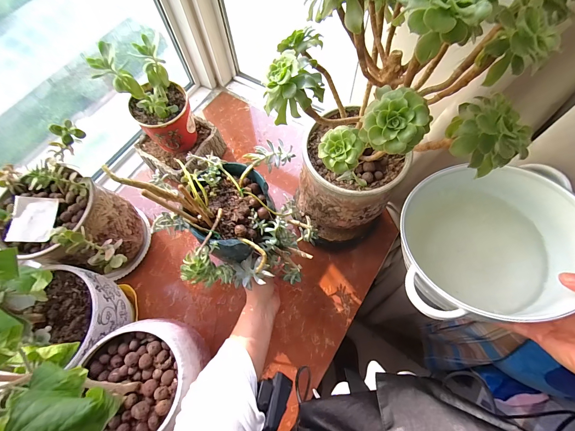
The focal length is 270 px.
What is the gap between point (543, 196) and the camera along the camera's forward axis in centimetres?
32.6

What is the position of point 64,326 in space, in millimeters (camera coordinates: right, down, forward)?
(-367, 182, 445)

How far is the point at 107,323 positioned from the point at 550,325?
62.6 centimetres

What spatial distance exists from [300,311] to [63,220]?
491 mm

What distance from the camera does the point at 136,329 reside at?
418 millimetres

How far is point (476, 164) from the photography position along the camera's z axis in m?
0.248

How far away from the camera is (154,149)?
2.295ft

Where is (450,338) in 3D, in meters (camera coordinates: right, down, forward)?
(0.494, 0.371, 0.819)

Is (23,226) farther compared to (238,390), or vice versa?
(23,226)

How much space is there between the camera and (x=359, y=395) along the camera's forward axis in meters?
0.345

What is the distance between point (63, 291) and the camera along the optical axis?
47.3 centimetres

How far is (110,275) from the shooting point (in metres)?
0.602

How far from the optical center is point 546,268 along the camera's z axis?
1.091 feet

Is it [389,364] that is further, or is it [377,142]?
[389,364]

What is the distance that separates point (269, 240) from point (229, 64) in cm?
63.0

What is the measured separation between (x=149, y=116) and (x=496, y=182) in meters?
0.648

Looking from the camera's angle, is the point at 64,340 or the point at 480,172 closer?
the point at 480,172

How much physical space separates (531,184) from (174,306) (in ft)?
2.218

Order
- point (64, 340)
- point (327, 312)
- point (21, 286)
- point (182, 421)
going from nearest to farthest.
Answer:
point (21, 286) < point (182, 421) < point (64, 340) < point (327, 312)

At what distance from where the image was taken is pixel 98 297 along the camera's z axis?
1.487ft

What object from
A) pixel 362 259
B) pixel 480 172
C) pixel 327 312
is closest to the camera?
pixel 480 172

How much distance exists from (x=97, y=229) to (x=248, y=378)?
384 mm

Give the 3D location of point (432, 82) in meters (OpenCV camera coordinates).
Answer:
(0.205, -0.188, 0.382)
